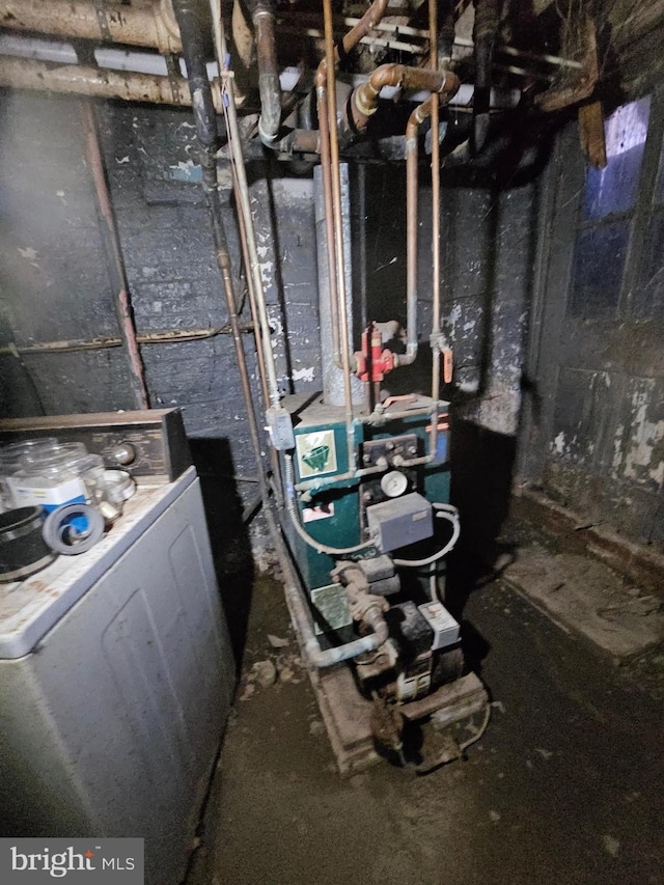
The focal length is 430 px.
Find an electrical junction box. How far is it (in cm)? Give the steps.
Position in the image: (400, 521)
Edge pixels: (369, 530), (432, 512)
Apparent span = √((432 − 369)² + (530 − 512)²) = 66 px
Physical span ≈ 15.4 cm
Distance = focal length × physical span / apparent span = 430 × 15.4 / 66 = 100.3 cm
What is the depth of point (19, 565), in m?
0.715
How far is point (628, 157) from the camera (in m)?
1.461
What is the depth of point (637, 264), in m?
1.492
